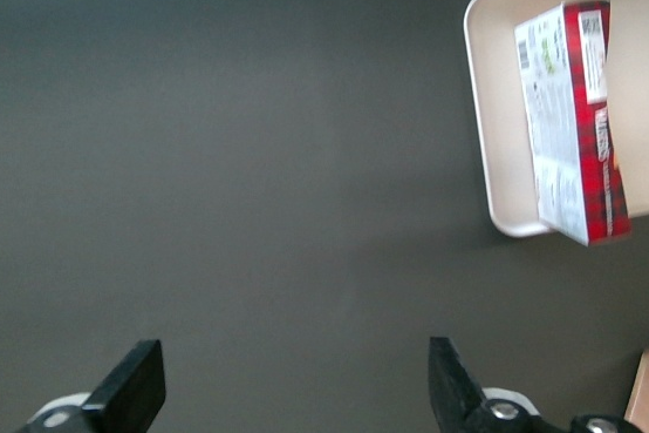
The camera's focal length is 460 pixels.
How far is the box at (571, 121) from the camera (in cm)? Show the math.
True size ≈ 21.4 cm
Edge pixels: (561, 4), (582, 243)
Size in pixels = √((582 - 561)² + (243 - 4)²) = 240 px
Depth = focal length · true size / size in pixels = 460 · 21.4 / 240 = 41.0 cm
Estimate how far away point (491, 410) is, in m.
0.102
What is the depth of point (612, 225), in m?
0.406
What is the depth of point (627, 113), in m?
0.489
